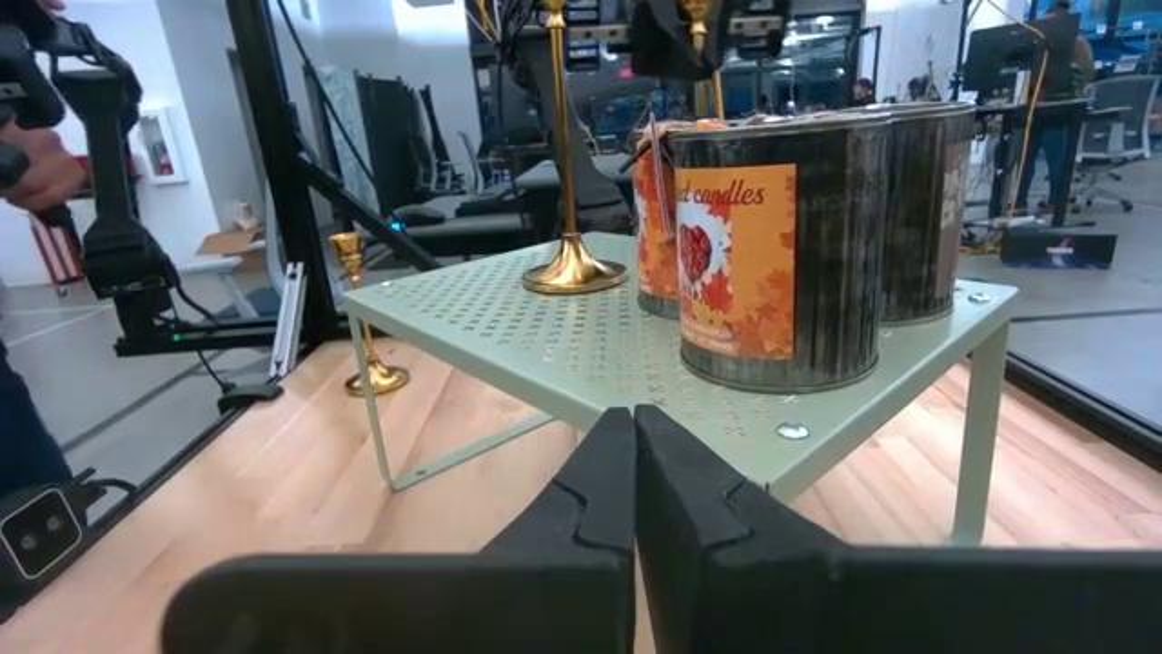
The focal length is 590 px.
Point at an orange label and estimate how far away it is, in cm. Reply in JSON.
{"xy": [736, 200], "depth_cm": 17.0}
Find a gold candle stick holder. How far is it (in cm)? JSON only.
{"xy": [389, 375], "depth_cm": 63.3}
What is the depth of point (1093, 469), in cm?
39.7
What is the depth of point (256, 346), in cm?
78.5
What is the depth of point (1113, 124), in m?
3.552
